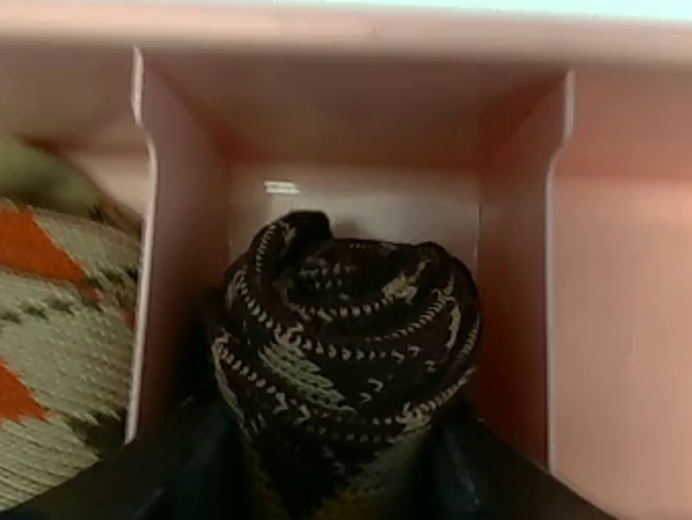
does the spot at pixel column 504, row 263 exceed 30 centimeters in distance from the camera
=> No.
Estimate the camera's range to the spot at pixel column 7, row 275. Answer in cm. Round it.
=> Roughly 13 centimeters.
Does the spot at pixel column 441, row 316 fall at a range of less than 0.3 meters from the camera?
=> Yes.
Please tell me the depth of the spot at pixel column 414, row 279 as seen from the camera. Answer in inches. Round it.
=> Roughly 5 inches.
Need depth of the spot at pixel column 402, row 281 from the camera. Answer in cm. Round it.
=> Roughly 12 centimeters.
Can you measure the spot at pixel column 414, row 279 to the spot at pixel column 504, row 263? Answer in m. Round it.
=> Roughly 0.05 meters.
